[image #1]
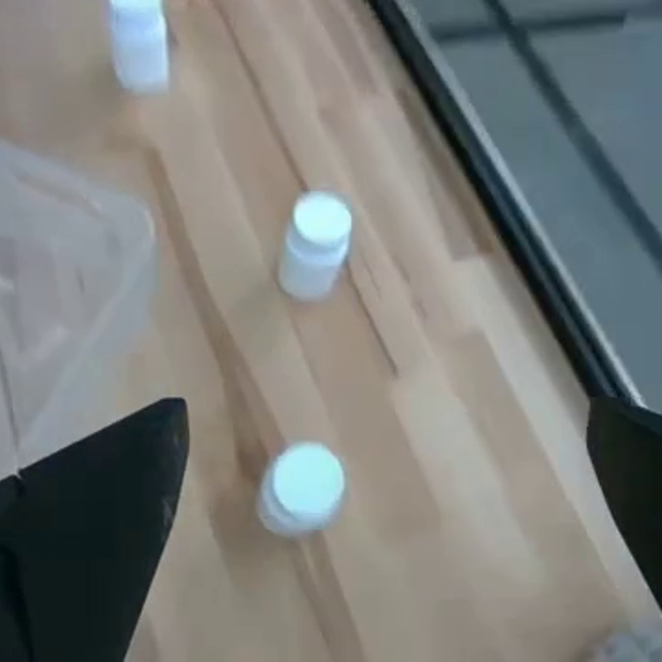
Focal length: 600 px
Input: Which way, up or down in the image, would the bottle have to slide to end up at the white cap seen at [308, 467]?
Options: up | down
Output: down
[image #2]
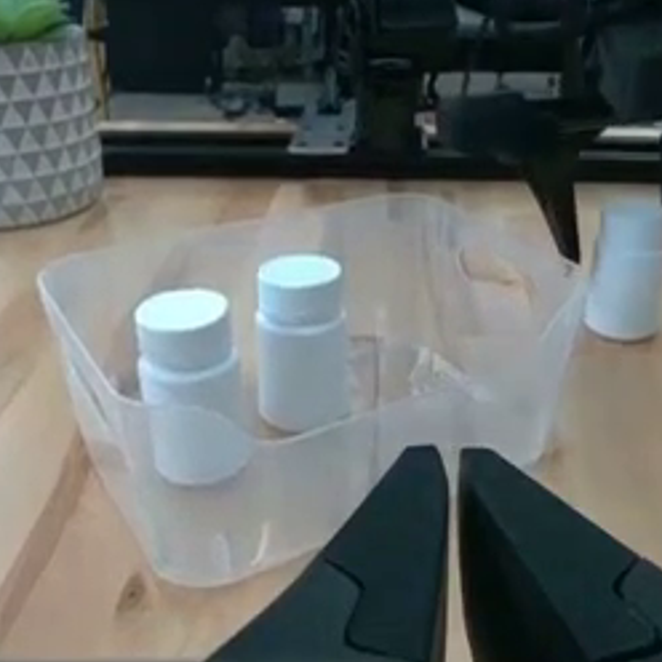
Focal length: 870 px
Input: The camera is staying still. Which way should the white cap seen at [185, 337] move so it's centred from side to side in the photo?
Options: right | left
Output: right
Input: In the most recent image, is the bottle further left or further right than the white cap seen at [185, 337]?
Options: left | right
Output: right
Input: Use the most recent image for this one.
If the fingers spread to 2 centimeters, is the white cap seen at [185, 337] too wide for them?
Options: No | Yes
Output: Yes
